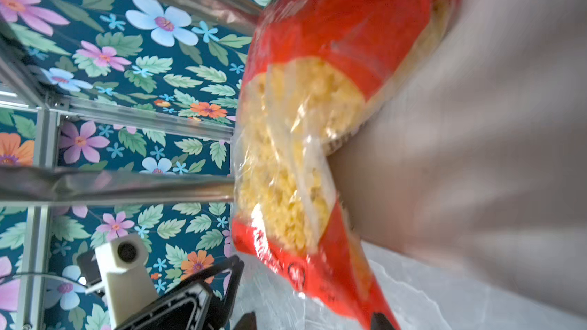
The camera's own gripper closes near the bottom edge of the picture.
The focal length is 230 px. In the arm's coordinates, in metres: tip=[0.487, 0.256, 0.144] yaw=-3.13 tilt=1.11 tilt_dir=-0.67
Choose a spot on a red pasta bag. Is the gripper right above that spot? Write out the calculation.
Red pasta bag: at (341, 43)
Spot straight below the gripper: (466, 284)
Error right in the picture ≈ 0.006 m, after correcting for the viewing angle (in raw pixels, the point is left of the landing spot)
Error up in the picture ≈ 0.119 m
Picture right, in the arm's axes = (cos(yaw), sin(yaw)) = (cos(-3.13), sin(-3.13)) = (-1.000, -0.012)
Picture up, in the arm's axes = (-sin(yaw), cos(yaw)) = (0.012, -1.000)
Move = error right × picture right + error up × picture up = 0.006 × (-1.000, -0.012) + 0.119 × (0.012, -1.000) = (-0.005, -0.119) m
Goal = tip + move = (0.487, 0.256) + (-0.005, -0.119) = (0.482, 0.137) m
Length of the move = √((-0.005)² + (-0.119)²) = 0.119 m
Lined up (within 0.02 m)? 0.119 ≥ 0.02, so no
